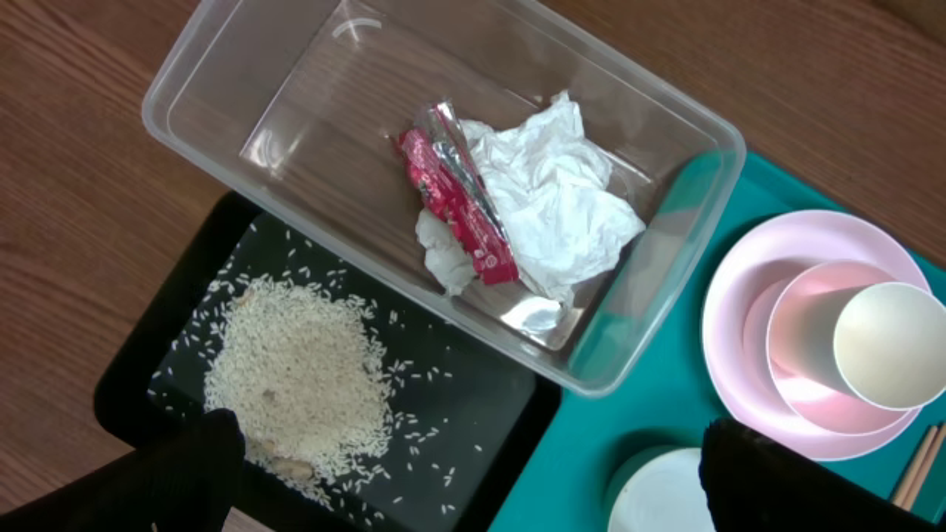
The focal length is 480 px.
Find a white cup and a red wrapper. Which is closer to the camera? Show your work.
White cup: pixel (862, 339), depth ≈ 28.5 cm
Red wrapper: pixel (441, 170), depth ≈ 32.4 cm
Compare the depths: 28.5 < 32.4
Closer to the camera: white cup
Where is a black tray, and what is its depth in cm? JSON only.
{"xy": [497, 404], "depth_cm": 36.4}
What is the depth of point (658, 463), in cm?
35.3
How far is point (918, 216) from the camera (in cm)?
39.5
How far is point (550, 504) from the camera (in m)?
0.36
